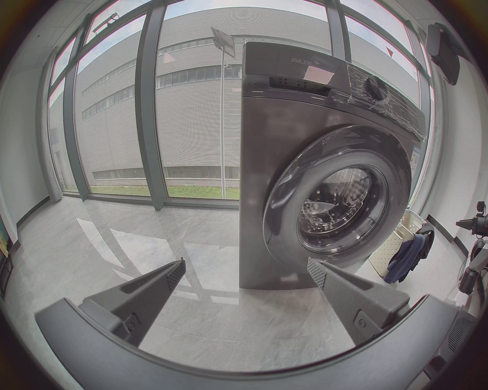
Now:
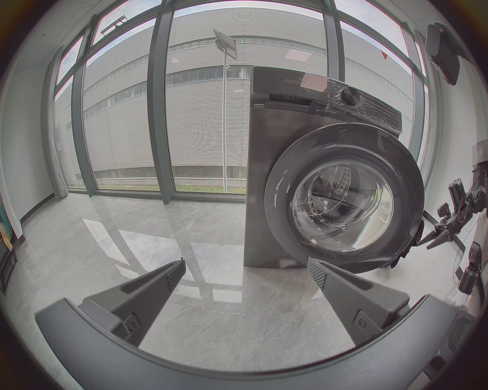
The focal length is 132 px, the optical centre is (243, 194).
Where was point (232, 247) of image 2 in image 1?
[227, 262]
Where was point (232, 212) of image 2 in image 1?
[228, 221]
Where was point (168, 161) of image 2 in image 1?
[159, 164]
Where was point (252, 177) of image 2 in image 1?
[246, 194]
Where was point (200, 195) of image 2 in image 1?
[194, 201]
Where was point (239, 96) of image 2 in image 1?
[237, 95]
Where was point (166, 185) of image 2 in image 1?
[157, 191]
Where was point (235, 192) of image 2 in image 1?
[232, 196]
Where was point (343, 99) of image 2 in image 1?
[368, 92]
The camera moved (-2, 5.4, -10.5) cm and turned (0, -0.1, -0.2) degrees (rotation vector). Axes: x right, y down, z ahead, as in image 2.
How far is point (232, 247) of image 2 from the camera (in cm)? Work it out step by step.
Same point in image 1: (227, 262)
Lens distortion: too large to triangulate
Estimated depth ≈ 78.0 cm
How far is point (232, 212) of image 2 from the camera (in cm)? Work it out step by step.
Same point in image 1: (228, 221)
Lens distortion: small
Without the rotation = (228, 221) rotated by (0, 0.1, 0.2) degrees = (228, 221)
Parallax in y = 221 − 212 = 9 px, too small to triangulate
Estimated depth ≈ 111.1 cm
